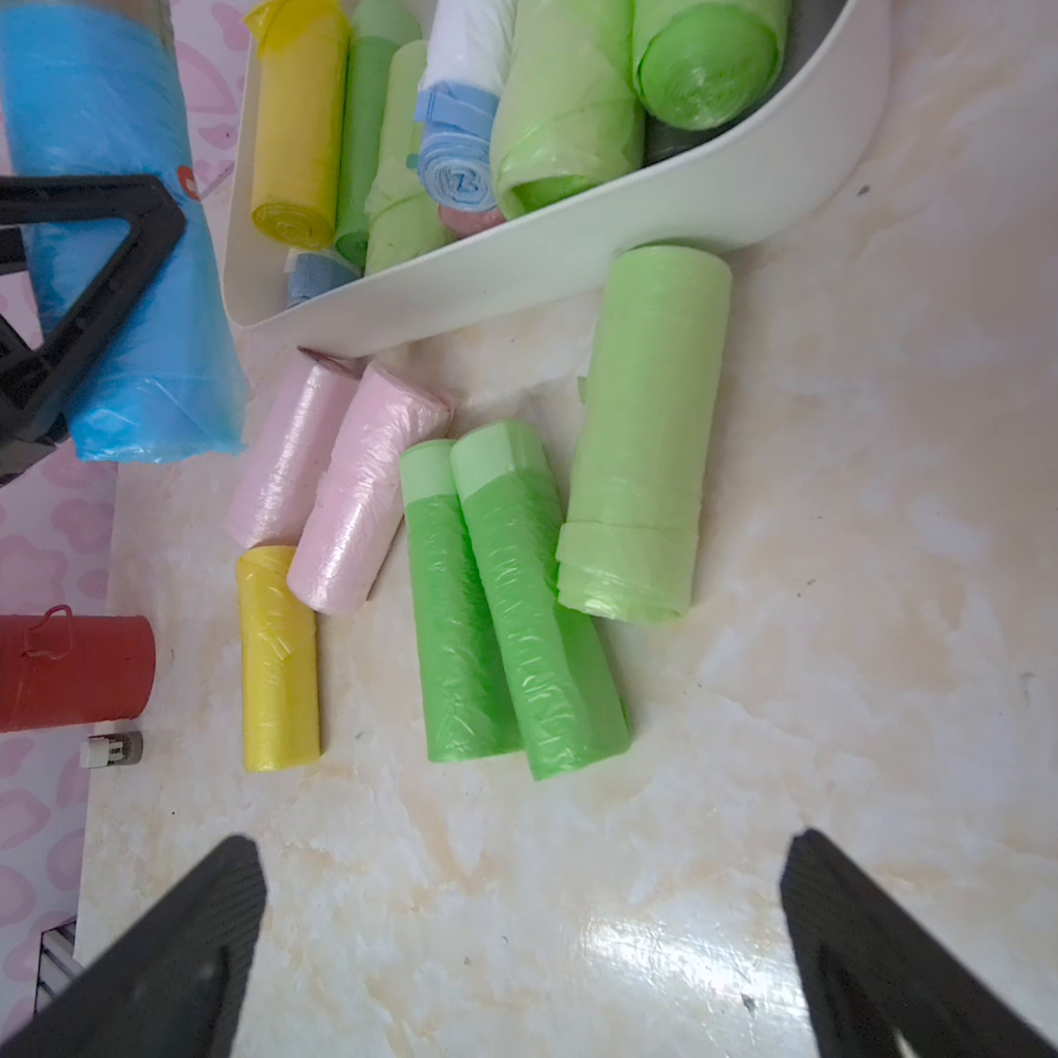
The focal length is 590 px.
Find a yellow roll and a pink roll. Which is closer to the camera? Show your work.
Yellow roll: pixel (280, 633), depth: about 37.3 cm
Pink roll: pixel (398, 416), depth: about 31.9 cm
Comparison: 31.9 < 37.3
Closer to the camera: pink roll
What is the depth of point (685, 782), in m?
0.243
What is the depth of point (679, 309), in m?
0.224
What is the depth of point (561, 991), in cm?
26.6
